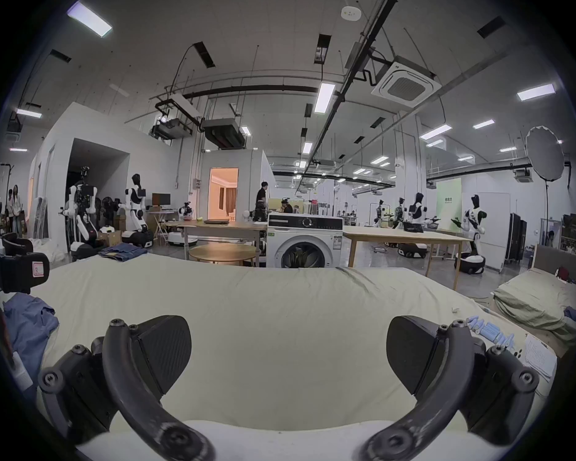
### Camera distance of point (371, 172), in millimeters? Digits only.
7608

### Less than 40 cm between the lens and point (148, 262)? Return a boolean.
False

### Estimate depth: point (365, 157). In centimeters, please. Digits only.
762.9

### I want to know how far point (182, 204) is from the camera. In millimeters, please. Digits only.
5256

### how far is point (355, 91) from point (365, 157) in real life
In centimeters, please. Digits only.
370.2

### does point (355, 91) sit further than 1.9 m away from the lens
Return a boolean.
True

